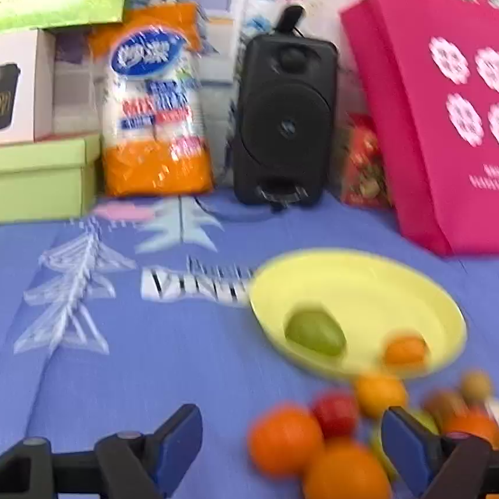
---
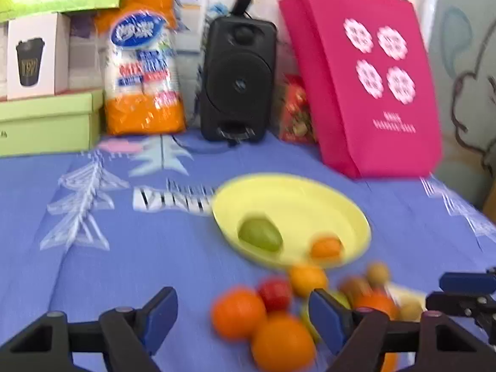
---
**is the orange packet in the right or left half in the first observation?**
Left

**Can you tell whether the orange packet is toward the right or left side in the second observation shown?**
Left

